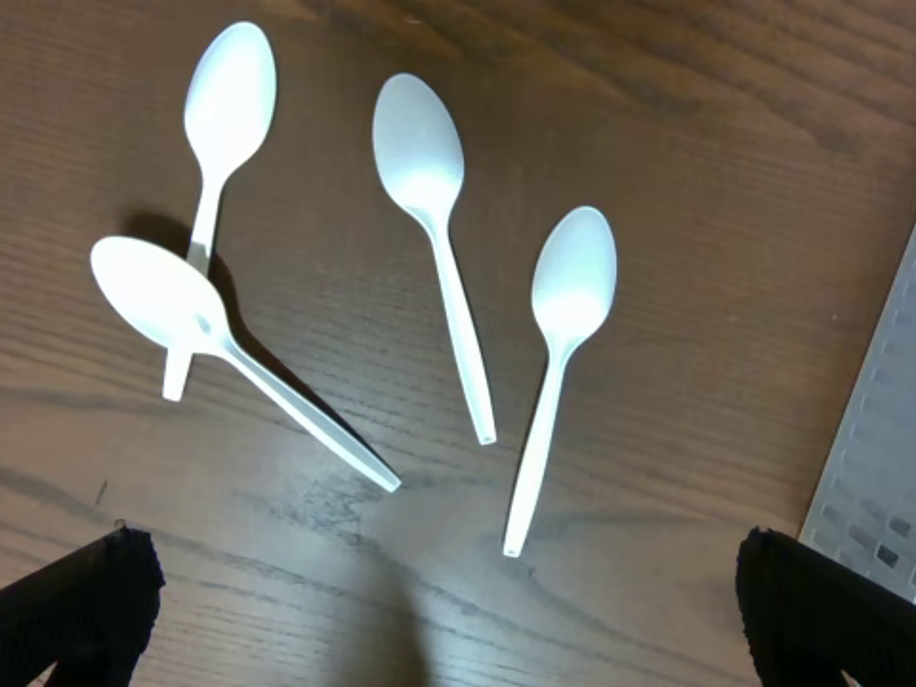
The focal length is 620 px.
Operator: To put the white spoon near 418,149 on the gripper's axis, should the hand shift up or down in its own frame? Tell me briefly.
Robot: Move the gripper up.
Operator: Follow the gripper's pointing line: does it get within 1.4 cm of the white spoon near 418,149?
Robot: no
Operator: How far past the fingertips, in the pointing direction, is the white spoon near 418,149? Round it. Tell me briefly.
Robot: 20 cm ahead.
